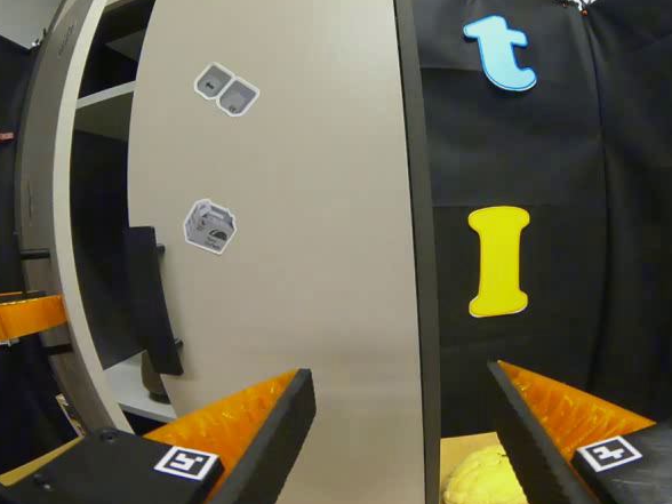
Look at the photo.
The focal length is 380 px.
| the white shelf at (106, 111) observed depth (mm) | 405 |
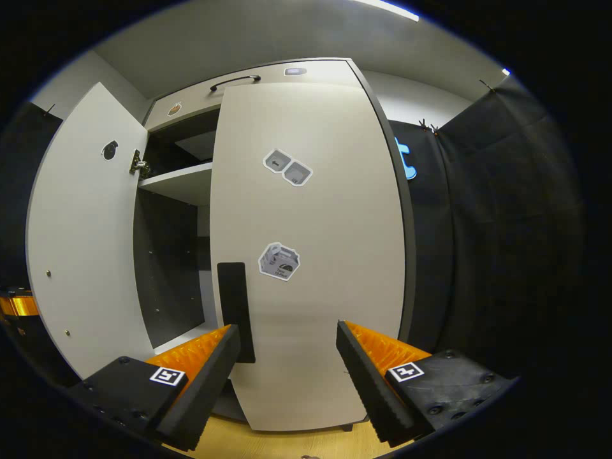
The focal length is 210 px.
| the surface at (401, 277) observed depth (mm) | 241 |
